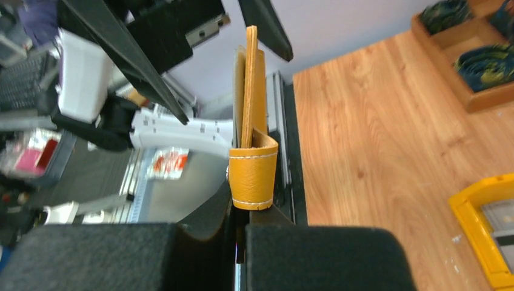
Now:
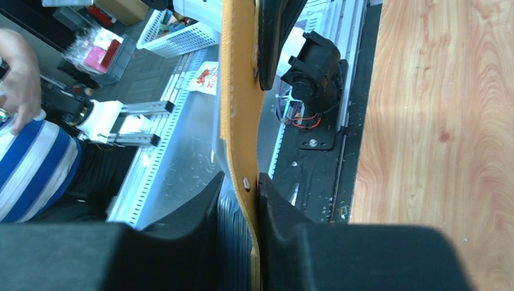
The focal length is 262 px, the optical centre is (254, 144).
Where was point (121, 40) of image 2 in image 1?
[59, 136]
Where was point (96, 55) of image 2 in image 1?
[30, 158]
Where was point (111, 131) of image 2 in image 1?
hidden
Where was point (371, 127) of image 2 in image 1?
[308, 178]
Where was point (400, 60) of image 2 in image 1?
[316, 123]
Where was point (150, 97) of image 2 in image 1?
[99, 191]
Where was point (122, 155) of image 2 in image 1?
hidden
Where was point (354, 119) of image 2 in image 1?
[295, 174]
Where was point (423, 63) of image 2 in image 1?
[332, 123]
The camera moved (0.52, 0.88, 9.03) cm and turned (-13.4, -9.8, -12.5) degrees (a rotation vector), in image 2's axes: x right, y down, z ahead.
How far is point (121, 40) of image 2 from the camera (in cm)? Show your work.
Same point in image 1: (59, 136)
Lens distortion: small
Without the rotation = (59, 136) rotated by (13.4, 9.8, 12.5) degrees = (126, 42)
Parallax in x = 126 − 121 = 5 px, too small to triangulate
Depth by eye ≈ 335.0 cm
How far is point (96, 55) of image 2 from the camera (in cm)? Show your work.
Same point in image 1: (30, 158)
Lens distortion: small
Without the rotation = (30, 158) rotated by (13.4, 9.8, 12.5) degrees = (101, 58)
Parallax in x = 101 − 96 = 5 px, too small to triangulate
Depth by eye ≈ 307.3 cm
